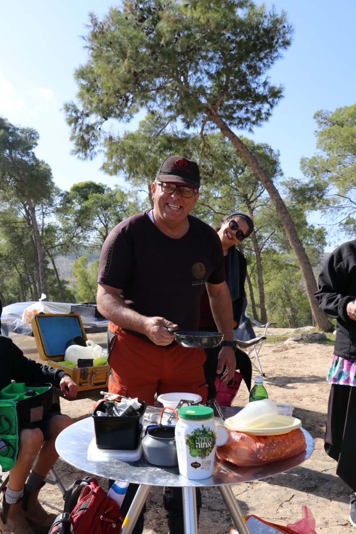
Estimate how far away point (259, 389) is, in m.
2.039
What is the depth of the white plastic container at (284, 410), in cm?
171.1
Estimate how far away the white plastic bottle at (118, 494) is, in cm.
173.9
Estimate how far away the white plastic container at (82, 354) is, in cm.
447.7
